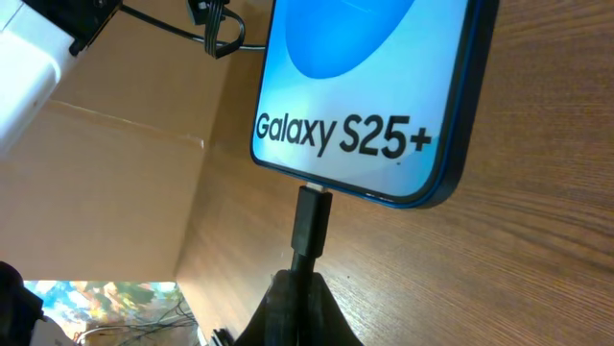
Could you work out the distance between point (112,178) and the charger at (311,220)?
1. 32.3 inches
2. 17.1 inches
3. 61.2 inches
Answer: 1
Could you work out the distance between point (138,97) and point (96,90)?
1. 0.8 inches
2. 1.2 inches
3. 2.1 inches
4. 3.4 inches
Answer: 4
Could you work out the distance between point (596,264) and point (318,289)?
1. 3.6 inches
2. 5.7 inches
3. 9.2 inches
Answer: 3
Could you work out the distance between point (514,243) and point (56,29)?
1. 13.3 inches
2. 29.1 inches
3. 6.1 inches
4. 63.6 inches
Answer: 1
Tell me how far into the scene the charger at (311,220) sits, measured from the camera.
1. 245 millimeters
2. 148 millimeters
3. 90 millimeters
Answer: 3
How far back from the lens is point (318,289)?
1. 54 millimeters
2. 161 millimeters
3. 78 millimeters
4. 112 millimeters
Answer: 3
